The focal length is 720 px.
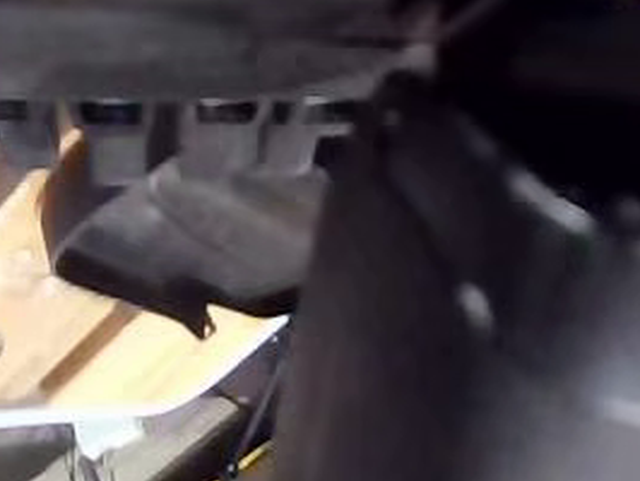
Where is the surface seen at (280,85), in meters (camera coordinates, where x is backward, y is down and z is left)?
(-0.087, -0.019, 0.005)

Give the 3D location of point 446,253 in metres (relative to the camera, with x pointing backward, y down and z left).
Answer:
(-0.052, 0.001, -0.008)

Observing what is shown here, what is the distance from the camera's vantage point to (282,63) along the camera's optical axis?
0.241 feet

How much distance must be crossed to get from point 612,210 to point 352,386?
0.024 meters

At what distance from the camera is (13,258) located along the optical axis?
386 mm

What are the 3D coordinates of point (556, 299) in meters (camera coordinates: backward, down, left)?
(-0.048, 0.004, -0.014)

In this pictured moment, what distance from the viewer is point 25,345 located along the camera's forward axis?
440 mm

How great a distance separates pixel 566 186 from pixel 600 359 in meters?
0.011

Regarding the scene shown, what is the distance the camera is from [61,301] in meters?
0.429

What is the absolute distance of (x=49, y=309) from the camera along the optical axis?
42.9 cm

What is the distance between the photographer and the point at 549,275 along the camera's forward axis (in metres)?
0.048

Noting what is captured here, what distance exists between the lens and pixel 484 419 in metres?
0.052

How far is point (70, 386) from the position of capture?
494 mm

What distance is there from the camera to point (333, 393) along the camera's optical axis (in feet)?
0.207
